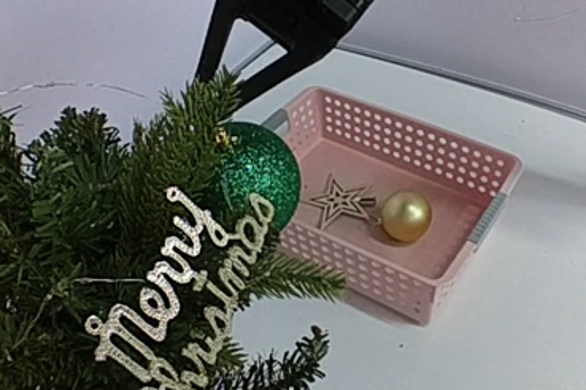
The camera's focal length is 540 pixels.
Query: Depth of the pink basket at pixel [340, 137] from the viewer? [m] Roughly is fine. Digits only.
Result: 0.72
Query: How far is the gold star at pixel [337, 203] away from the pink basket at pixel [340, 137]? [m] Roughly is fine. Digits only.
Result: 0.11
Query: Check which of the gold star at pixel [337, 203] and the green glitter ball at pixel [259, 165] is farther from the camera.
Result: gold star
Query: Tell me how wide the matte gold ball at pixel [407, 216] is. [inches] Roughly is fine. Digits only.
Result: 2
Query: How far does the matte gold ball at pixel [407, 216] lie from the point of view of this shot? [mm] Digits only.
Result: 590
